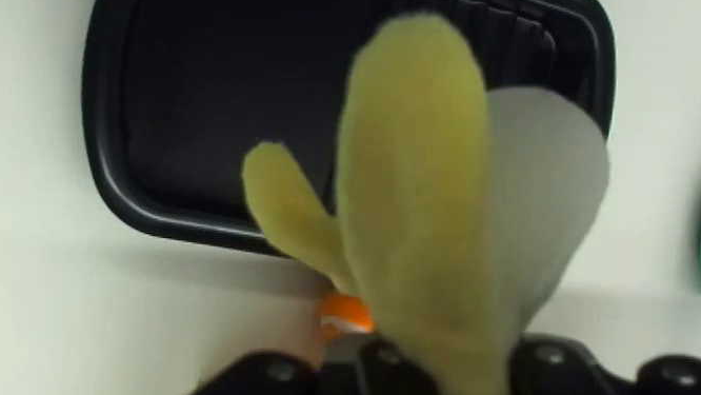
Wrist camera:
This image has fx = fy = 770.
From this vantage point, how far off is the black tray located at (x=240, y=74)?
It's roughly 34.6 cm from the lens.
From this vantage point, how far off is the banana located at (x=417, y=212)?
It's roughly 12.6 cm from the lens.
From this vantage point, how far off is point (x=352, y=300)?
It's roughly 35.7 cm from the lens.
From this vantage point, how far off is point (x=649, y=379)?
It's roughly 12.3 cm from the lens.
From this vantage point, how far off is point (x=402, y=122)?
It's roughly 12.7 cm from the lens.
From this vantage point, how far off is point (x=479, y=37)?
It's roughly 38.8 cm from the lens.
